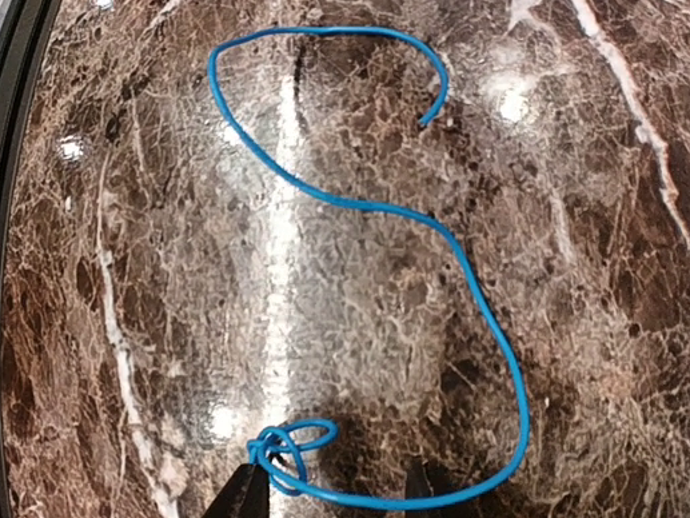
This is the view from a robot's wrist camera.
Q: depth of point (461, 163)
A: 11.2 cm
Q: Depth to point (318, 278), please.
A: 11.9 cm
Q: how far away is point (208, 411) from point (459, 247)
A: 8.3 cm
